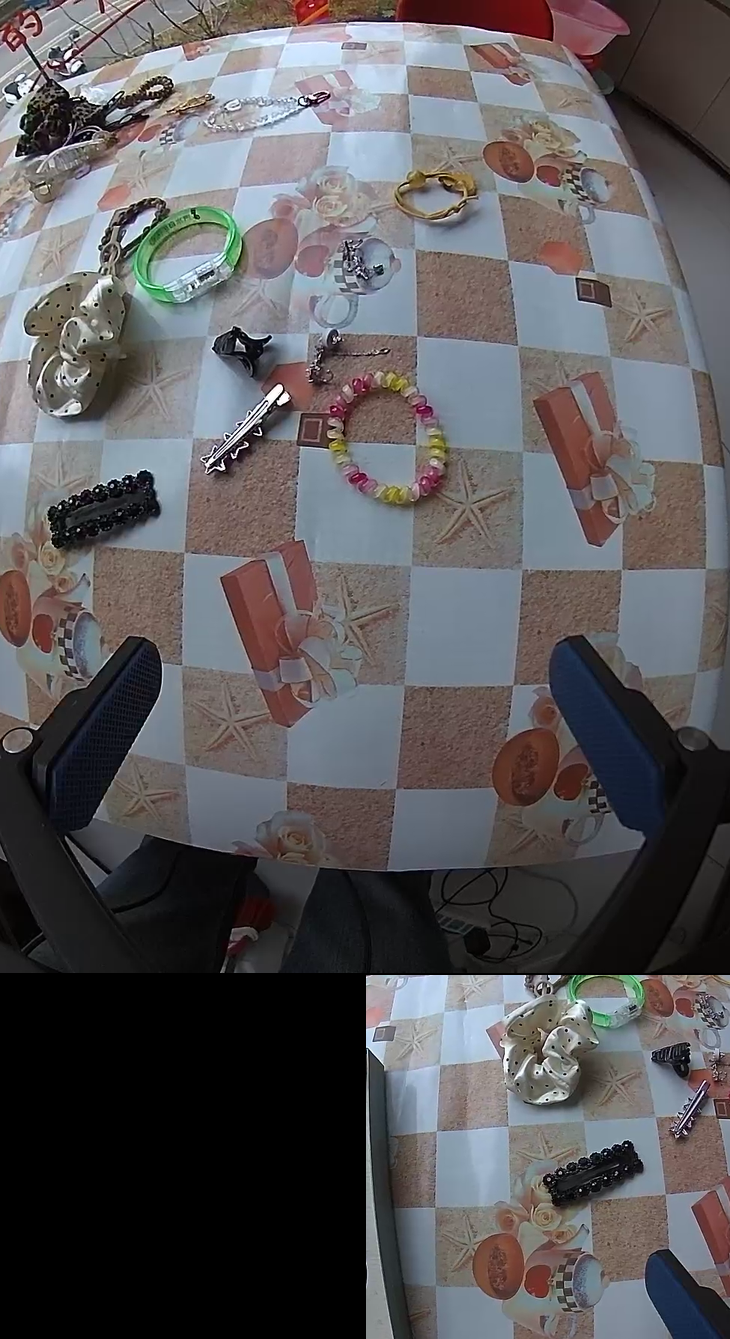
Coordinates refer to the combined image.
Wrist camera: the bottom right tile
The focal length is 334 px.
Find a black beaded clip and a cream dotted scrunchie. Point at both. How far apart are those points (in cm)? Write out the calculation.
Black beaded clip: at (592, 1172), depth ≈ 26.3 cm
Cream dotted scrunchie: at (547, 1051), depth ≈ 26.6 cm
Offset in the image plane ≈ 10.6 cm
Depth offset = 26.6 - 26.3 = 0.3 cm
Straight-line distance = √(offset in the image plane² + depth offset²) = √(10.6² + 0.3²) = 10.6 cm
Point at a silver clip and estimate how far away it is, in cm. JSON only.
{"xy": [689, 1109], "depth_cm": 25.9}
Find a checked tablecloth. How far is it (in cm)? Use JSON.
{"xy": [631, 1230], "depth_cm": 25.2}
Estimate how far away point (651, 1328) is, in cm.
22.8
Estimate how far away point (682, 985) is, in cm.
30.0
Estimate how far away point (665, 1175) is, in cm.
25.8
